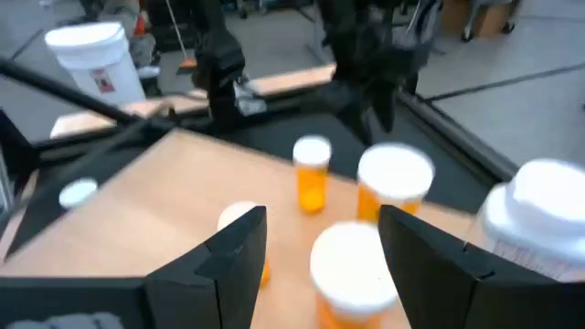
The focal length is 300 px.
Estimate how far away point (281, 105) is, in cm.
62.3
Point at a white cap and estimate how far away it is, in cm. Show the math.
Position in the image: (395, 168)
Endpoints: (359, 168), (433, 175)
Size in pixels = sqrt((433 - 359)^2 + (175 - 168)^2) = 74 px
Actual size ≈ 4.5 cm
Depth = focal length * actual size / size in pixels = 300 * 4.5 / 74 = 18.2 cm
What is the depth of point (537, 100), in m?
2.184
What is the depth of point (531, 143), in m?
1.819
